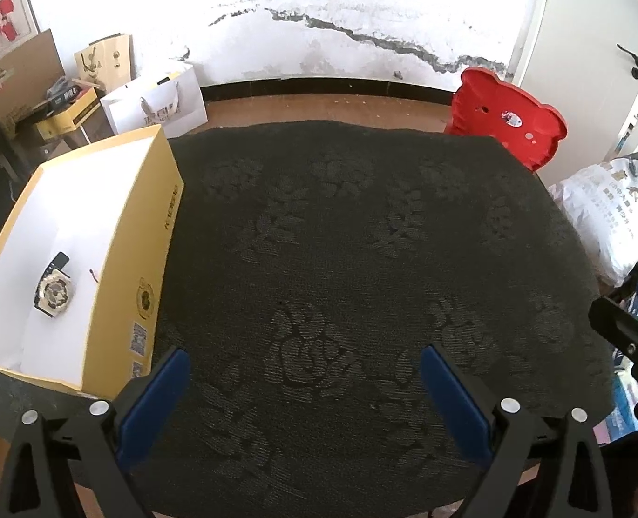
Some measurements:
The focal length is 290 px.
<question>How far does point (486, 202) lie from the point of view of this shot?</question>
<answer>The depth is 0.392 meters.</answer>
<question>How far off is point (153, 107) from whoever took this picture?</question>
<answer>It's roughly 0.955 meters from the lens.</answer>
<question>From the camera's point of view, is point (529, 249) or point (86, 323) farther away?</question>
<answer>Point (529, 249) is farther.</answer>
<question>Point (152, 340) — depth?</question>
<answer>About 0.246 meters from the camera.</answer>
<question>Tell me the distance between point (225, 385) and point (86, 323).</question>
<answer>Roughly 0.193 meters.</answer>
